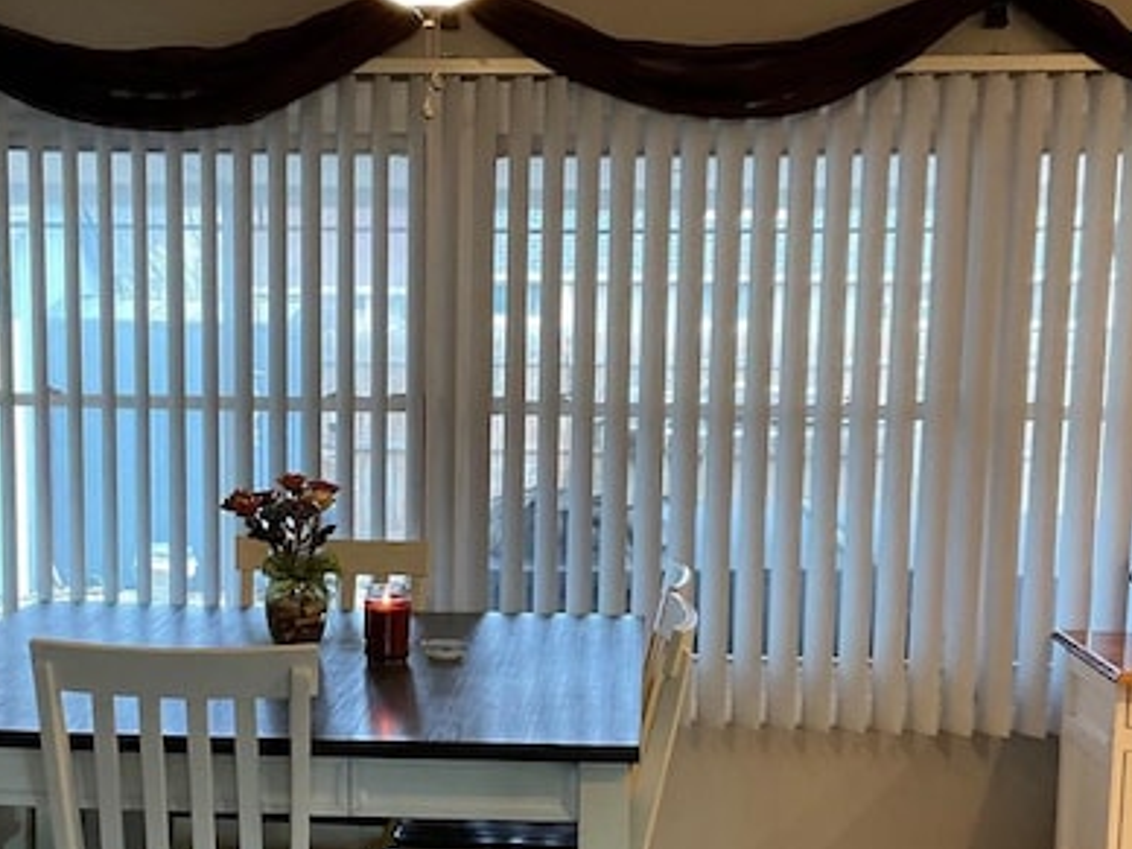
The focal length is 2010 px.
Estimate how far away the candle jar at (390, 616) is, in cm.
370.5
